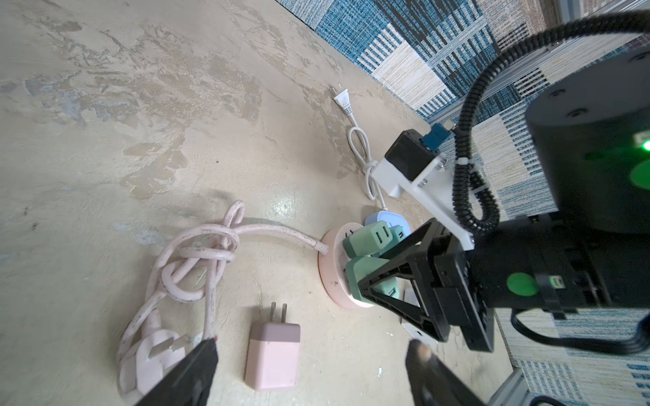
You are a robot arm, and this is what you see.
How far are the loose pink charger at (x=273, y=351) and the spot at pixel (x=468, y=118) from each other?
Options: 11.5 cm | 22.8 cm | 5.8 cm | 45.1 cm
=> 22.8 cm
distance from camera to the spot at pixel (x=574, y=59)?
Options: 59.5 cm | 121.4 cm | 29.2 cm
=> 59.5 cm
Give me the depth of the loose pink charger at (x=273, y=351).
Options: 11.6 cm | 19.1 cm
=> 19.1 cm
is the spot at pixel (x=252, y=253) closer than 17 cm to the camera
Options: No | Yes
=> No
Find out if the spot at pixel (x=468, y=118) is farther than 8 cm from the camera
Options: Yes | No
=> Yes
